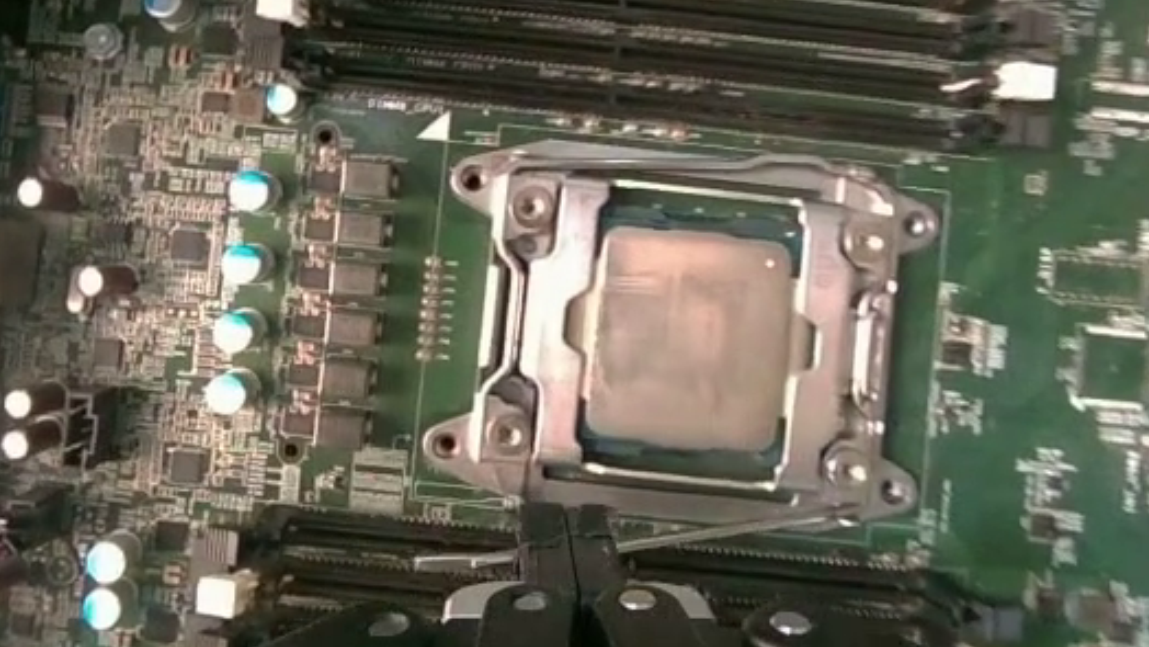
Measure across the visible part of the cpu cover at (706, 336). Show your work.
Actual size ~ 8.2 cm
Opposite edges: (484, 318), (886, 351)
Size in the image = sqrt((886 - 484)**2 + (351 - 318)**2) = 403 px
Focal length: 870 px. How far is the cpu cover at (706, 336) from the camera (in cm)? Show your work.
Depth = focal length * actual size / size in the image = 870 * 8.2 / 403 = 17.7 cm
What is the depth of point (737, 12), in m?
0.184
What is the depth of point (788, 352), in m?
0.175
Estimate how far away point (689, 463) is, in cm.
17.9
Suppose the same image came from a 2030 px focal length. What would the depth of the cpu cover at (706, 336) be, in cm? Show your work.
Depth = focal length * actual size / size in the image = 2030 * 8.2 / 403 = 41.3 cm
